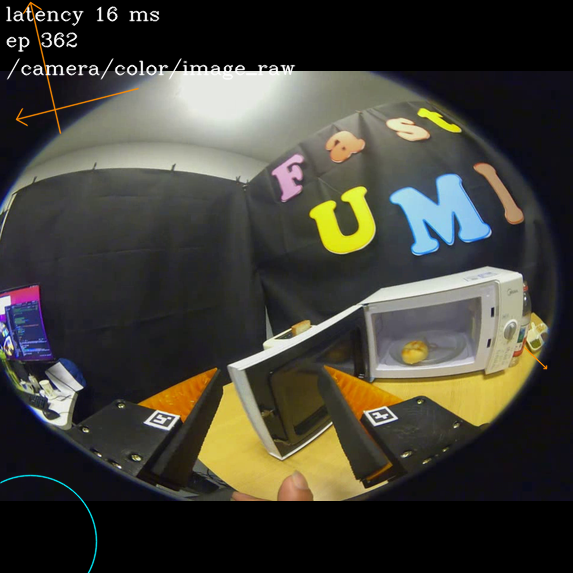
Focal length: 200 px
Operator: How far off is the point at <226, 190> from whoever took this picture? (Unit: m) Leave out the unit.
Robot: 1.123
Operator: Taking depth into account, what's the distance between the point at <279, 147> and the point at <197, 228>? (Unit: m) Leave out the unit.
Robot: 2.196
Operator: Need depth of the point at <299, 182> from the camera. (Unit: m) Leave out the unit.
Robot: 0.933
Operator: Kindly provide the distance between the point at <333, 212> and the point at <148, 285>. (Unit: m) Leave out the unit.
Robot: 0.914
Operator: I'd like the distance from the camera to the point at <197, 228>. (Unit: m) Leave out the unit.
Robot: 0.934
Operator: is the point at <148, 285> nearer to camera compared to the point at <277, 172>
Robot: Yes
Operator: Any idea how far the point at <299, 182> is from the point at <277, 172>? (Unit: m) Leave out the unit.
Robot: 0.243
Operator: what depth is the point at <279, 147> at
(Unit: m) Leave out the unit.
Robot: 2.043
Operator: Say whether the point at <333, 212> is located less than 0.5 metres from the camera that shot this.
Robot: No
